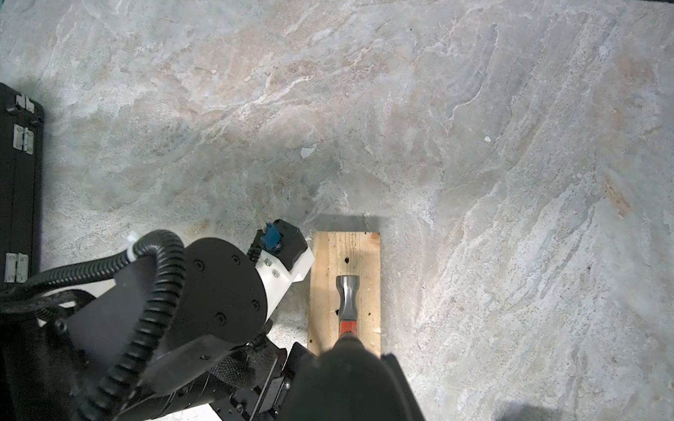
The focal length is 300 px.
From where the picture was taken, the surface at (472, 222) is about 38 cm away.
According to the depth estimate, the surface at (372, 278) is 33 cm from the camera.
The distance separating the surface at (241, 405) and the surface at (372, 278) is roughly 17 cm.
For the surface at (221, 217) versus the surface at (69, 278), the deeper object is the surface at (221, 217).
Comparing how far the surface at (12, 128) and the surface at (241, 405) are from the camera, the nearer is the surface at (241, 405).
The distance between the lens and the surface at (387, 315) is 36 cm.
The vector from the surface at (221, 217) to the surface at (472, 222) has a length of 33 cm.
